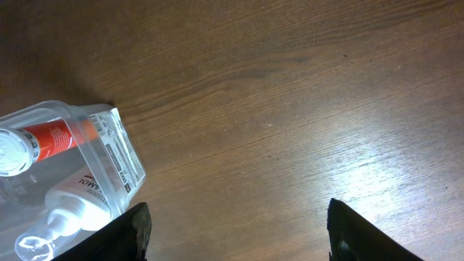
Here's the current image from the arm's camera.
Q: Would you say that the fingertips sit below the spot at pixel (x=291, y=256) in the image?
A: no
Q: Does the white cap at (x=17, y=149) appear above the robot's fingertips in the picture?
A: yes
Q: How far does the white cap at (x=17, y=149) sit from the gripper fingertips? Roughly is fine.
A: 160 mm
